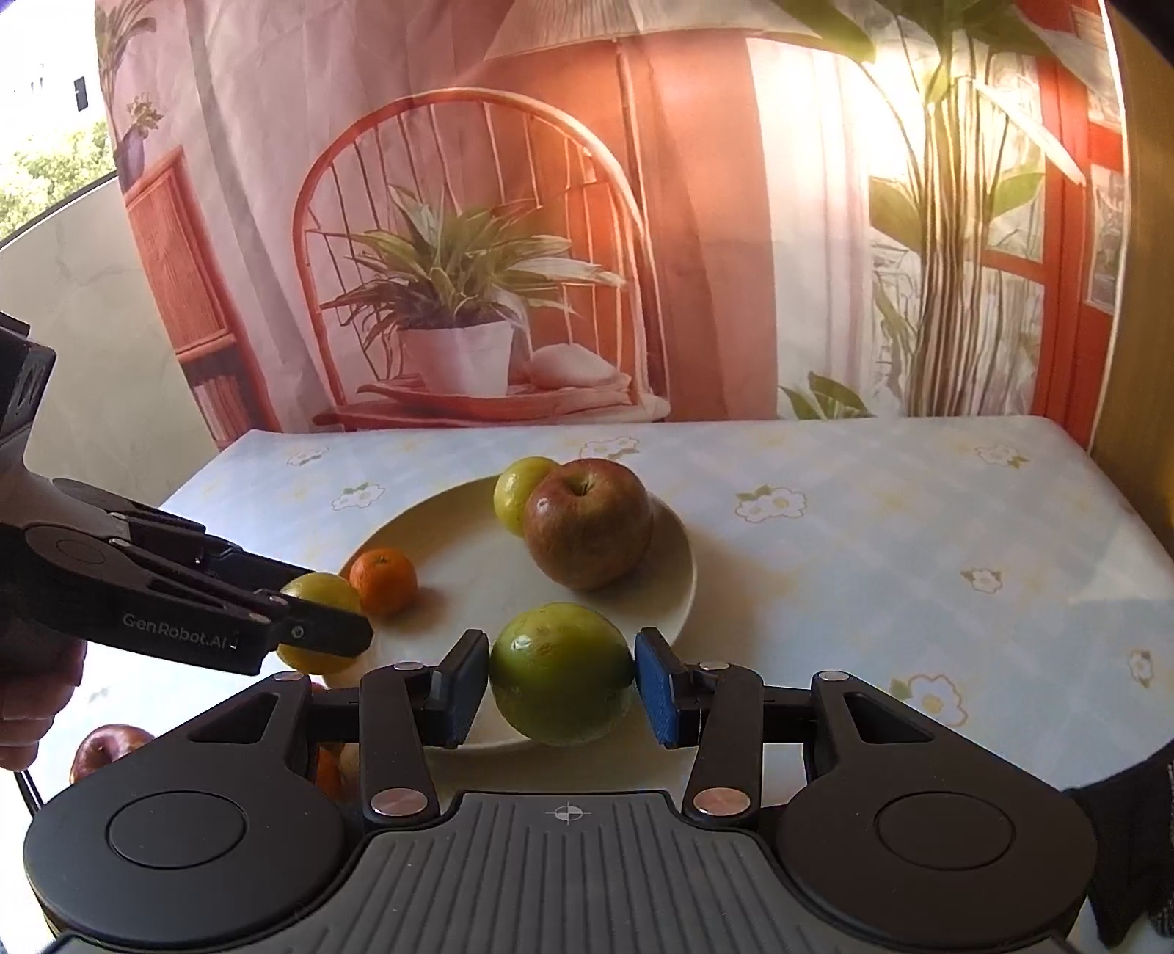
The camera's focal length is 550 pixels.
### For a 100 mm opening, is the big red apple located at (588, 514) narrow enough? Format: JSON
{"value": true}

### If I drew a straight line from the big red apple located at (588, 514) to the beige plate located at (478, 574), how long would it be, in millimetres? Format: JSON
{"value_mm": 91}

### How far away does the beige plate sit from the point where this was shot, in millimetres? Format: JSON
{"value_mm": 310}

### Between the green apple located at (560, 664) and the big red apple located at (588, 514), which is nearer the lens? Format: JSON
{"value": "green apple"}

